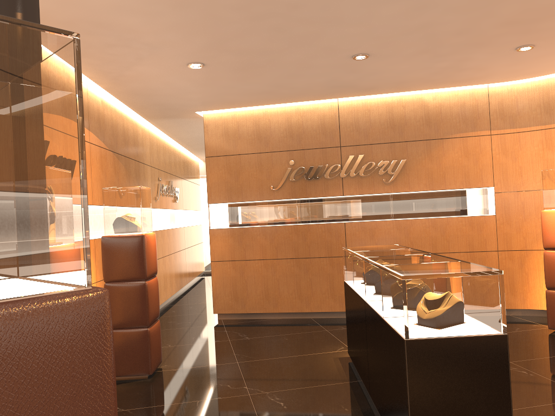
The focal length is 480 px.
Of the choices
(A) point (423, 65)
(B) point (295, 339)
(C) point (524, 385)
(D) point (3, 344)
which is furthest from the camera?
(B) point (295, 339)

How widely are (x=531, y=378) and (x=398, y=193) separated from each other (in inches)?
130

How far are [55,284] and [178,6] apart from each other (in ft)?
11.2

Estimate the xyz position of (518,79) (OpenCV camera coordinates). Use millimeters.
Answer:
(3350, -1778, 6669)

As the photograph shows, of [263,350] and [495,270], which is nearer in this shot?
[495,270]

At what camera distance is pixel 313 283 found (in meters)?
7.34

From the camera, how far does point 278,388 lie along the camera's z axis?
448 cm

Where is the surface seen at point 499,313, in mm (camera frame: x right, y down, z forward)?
(1306, 619, 2821)

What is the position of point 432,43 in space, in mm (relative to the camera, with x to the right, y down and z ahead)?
(1607, -1708, 4975)

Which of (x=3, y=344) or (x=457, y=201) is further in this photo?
(x=457, y=201)

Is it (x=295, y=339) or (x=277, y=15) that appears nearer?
(x=277, y=15)

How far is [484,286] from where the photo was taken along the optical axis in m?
2.82

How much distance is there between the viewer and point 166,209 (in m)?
9.55

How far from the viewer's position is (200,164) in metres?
14.1

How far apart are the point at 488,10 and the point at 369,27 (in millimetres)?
1025

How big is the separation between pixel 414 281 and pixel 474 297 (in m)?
0.37

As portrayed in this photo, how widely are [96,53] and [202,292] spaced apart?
669 cm

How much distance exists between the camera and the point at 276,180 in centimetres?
746

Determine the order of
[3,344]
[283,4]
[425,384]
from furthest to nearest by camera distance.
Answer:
[283,4]
[425,384]
[3,344]

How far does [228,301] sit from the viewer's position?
7587 millimetres

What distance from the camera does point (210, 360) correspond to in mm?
5489

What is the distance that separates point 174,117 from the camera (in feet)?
26.0

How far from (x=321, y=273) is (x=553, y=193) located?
10.8 ft
